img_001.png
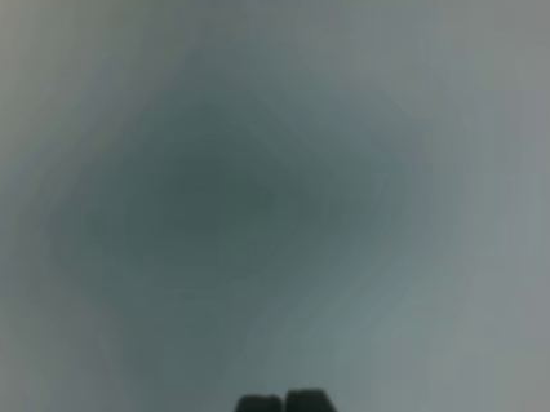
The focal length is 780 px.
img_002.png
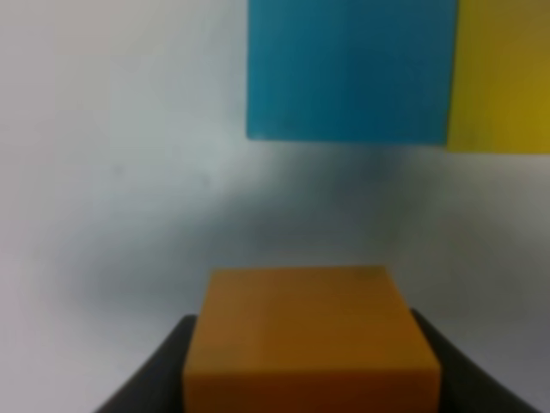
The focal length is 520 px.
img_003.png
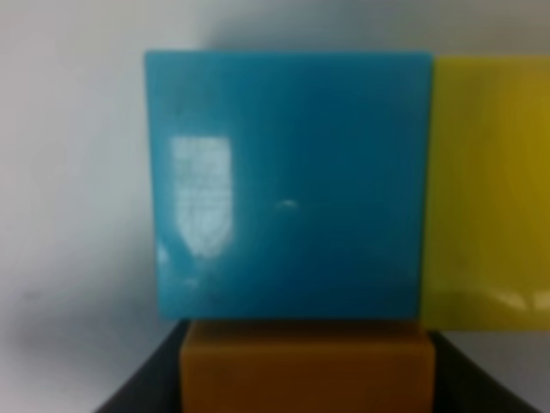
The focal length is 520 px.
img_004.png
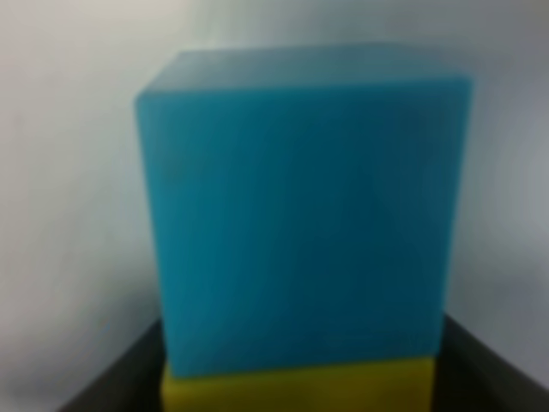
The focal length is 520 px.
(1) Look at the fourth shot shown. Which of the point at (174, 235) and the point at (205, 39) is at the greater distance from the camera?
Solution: point at (205, 39)
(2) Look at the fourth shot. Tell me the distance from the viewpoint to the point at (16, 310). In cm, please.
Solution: 13.1
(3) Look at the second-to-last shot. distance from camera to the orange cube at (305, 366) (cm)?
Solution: 9.1
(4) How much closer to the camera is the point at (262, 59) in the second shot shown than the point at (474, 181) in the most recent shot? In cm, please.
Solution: 2.4
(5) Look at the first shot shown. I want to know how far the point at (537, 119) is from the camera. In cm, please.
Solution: 29.5
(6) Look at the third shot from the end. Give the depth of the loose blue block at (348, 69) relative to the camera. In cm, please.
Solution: 10.5
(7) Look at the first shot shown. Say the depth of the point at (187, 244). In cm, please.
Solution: 25.1
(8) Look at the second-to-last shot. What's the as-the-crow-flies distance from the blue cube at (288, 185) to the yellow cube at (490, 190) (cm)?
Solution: 3.1
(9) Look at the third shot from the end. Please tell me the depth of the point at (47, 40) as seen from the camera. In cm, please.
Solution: 14.9
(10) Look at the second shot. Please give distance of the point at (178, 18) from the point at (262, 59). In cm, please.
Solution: 5.4
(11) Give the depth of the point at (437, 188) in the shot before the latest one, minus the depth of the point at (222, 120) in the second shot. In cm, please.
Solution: -6.9
